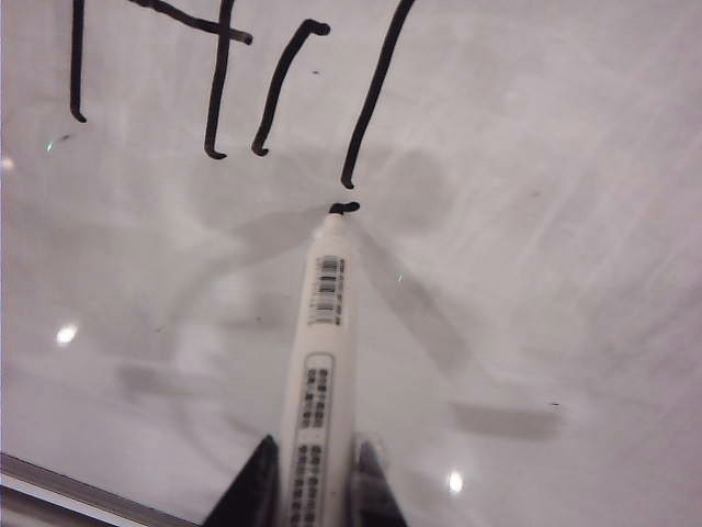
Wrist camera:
Pick the nearer of the point at 241,357 and the white marker at 326,318.
The white marker at 326,318

Tell me if the point at 79,243 is nearer to the camera than 8 centimetres.
Nope

Give the depth of the point at 402,257 relative to the camera.
16.7 centimetres

Identify the one closer to the camera: the point at 357,57 or the point at 208,142.
The point at 357,57

